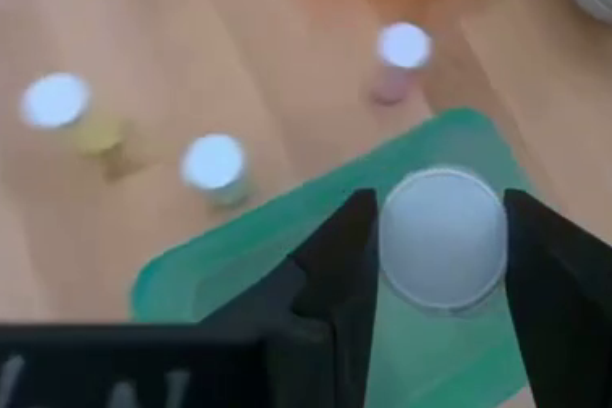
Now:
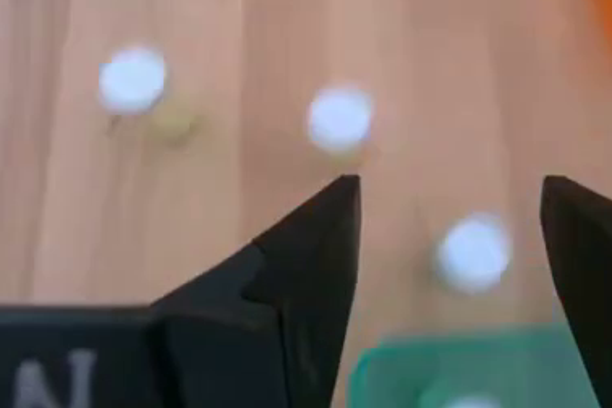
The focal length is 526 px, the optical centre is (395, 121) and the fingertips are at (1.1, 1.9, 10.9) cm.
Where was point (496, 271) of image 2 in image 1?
[237, 170]
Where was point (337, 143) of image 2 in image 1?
[58, 120]
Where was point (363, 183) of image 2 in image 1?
[128, 152]
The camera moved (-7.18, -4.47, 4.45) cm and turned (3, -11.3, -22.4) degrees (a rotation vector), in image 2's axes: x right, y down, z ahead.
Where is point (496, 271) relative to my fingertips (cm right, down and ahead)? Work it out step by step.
Same point in image 1: (237, 170)
Lens distortion: small
With the camera's turn undone = (237, 170) rotated by (-3, 11.3, 22.4) degrees = (331, 153)
Parallax in x = 331 − 496 = -165 px
Pixels from centre = 331 − 395 = -64 px
Depth = (focal length × move right − pixels from centre × move ahead) ÷ parallax = (526 × (-7.18) − (-64) × 4.45) ÷ (-165) = (-3776.68 − (-284.8)) ÷ (-165) = -3491.88 ÷ (-165) = 21.2 cm
Right of the camera = (x − centre x) × depth ÷ focal length = (496 − 395) × 21.2 ÷ 526 = 4.1 cm
Down from the camera = (y − centre y) × depth ÷ focal length = (271 − 121) × 21.2 ÷ 526 = 6.0 cm
From the fingertips = (right, down, depth) − fingertips = (4.1, 6.0, 21.2) − (1.1, 1.9, 10.9) = (3.0, 4.1, 10.3) cm
Between the fingers? no
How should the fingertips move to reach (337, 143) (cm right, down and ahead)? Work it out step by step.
Same point in image 1: (58, 120)
Lens distortion: small
With the camera's turn undone = (58, 120) rotated by (-3, 11.3, 22.4) degrees = (206, 49)
Parallax in x = 206 − 337 = -131 px
Pixels from centre = 206 − 395 = -189 px
Depth = (focal length × move right − pixels from centre × move ahead) ÷ parallax = (526 × (-7.18) − (-189) × 4.45) ÷ (-131) = (-3776.68 − (-841.05)) ÷ (-131) = -2935.63 ÷ (-131) = 22.4 cm
Right of the camera = (x − centre x) × depth ÷ focal length = (337 − 395) × 22.4 ÷ 526 = -2.5 cm
Down from the camera = (y − centre y) × depth ÷ focal length = (143 − 121) × 22.4 ÷ 526 = 0.9 cm
From the fingertips = (right, down, depth) − fingertips = (-2.5, 0.9, 22.4) − (1.1, 1.9, 10.9) = (-3.6, -1.0, 11.5) cm
Between the fingers? no
